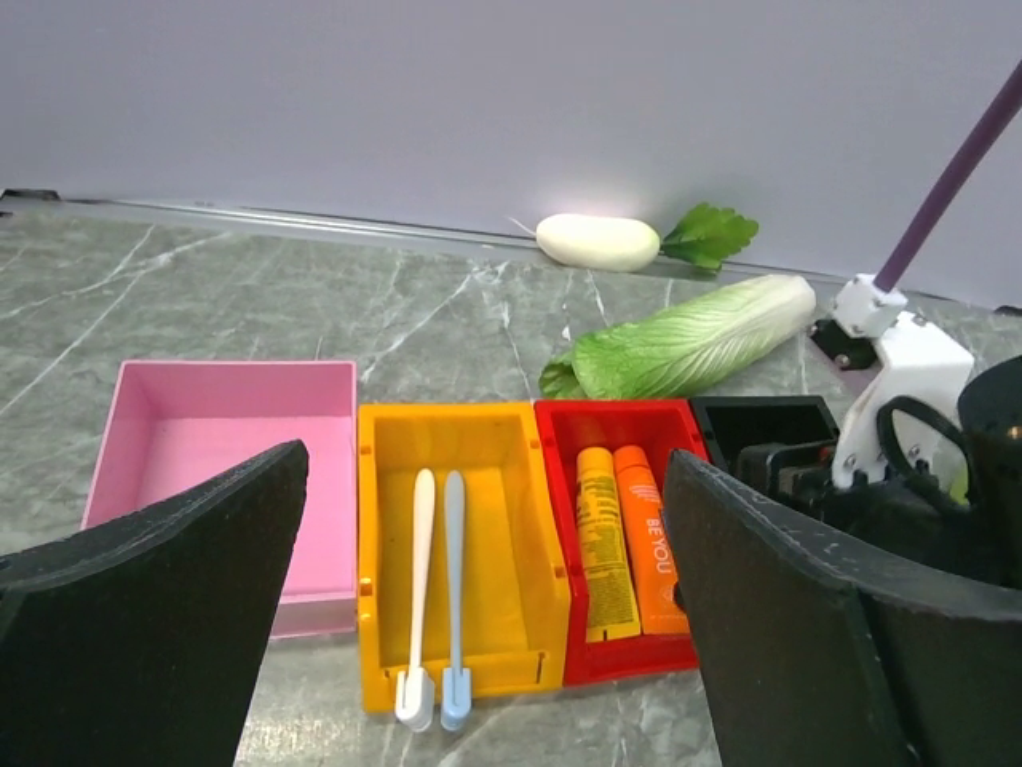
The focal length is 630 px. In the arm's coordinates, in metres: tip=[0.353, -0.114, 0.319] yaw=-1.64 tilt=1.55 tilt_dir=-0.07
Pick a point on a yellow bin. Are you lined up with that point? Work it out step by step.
Yellow bin: at (516, 600)
Spot straight below the gripper: (402, 694)
Offset right in the image ≈ 0.074 m
Offset up in the image ≈ 0.075 m
Image right, in the arm's axes = (cos(yaw), sin(yaw)) = (cos(-1.64), sin(-1.64)) = (-0.069, -0.998)
Image up, in the arm's axes = (-sin(yaw), cos(yaw)) = (0.998, -0.069)
Move = offset right × image right + offset up × image up = 0.074 × (-0.069, -0.998) + 0.075 × (0.998, -0.069) = (0.070, -0.079) m
Target = tip + move = (0.353, -0.114) + (0.070, -0.079) = (0.423, -0.193) m
Length of the move = √(0.070² + (-0.079)²) = 0.106 m
Lined up (within 0.02 m)? 0.106 ≥ 0.02, so no
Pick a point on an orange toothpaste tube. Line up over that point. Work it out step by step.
Orange toothpaste tube: at (655, 574)
Spot straight below the gripper: (402, 694)
Offset right in the image ≈ 0.160 m
Offset up in the image ≈ 0.086 m
Image right, in the arm's axes = (cos(yaw), sin(yaw)) = (cos(-1.64), sin(-1.64)) = (-0.069, -0.998)
Image up, in the arm's axes = (-sin(yaw), cos(yaw)) = (0.998, -0.069)
Move = offset right × image right + offset up × image up = 0.160 × (-0.069, -0.998) + 0.086 × (0.998, -0.069) = (0.075, -0.166) m
Target = tip + move = (0.353, -0.114) + (0.075, -0.166) = (0.428, -0.280) m
Length of the move = √(0.075² + (-0.166)²) = 0.182 m
Lined up before moving (within 0.02 m)? 0.182 ≥ 0.02, so no
